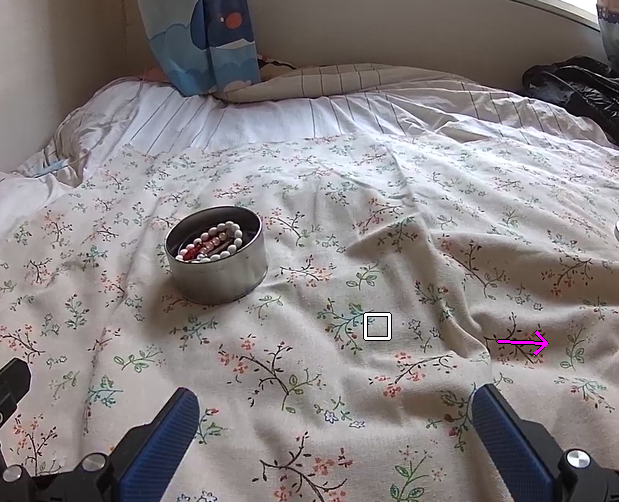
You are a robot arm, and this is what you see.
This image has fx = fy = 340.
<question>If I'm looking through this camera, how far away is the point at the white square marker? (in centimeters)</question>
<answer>25.6</answer>
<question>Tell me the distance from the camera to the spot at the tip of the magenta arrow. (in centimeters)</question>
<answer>21.6</answer>
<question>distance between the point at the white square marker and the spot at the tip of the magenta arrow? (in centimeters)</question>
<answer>14.4</answer>
